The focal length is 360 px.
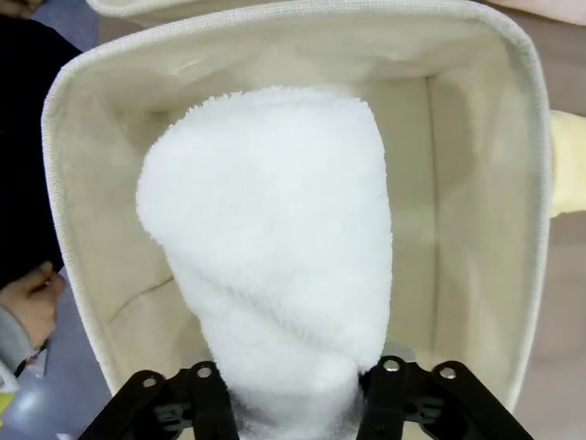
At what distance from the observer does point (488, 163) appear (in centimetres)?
17.9

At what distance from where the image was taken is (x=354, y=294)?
9.5cm

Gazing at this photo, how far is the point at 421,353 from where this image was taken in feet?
0.970

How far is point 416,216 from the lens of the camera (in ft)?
0.874

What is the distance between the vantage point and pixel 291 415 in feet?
0.338

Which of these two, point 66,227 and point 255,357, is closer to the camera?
point 255,357

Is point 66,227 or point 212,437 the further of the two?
point 66,227

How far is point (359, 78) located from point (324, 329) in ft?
0.629

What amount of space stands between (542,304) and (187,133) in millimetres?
355

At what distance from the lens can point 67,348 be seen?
4.132 feet

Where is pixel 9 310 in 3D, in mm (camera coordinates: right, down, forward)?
(-293, 92, 280)

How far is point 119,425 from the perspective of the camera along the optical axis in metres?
0.077

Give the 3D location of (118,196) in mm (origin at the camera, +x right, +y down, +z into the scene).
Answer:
(-99, -13, 188)

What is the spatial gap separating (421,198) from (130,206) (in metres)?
0.205

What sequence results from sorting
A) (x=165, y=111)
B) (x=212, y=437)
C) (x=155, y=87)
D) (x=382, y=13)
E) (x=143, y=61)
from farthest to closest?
(x=165, y=111) > (x=155, y=87) > (x=143, y=61) > (x=382, y=13) > (x=212, y=437)

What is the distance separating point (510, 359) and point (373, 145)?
15.1cm

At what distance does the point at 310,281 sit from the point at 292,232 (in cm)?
1.4

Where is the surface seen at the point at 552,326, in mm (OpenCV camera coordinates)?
(271, 110, 293)

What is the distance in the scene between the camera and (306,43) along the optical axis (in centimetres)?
15.4

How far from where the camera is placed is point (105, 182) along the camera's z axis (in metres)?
0.176

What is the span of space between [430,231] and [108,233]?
227mm

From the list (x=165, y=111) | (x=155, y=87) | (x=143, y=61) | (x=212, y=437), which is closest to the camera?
(x=212, y=437)
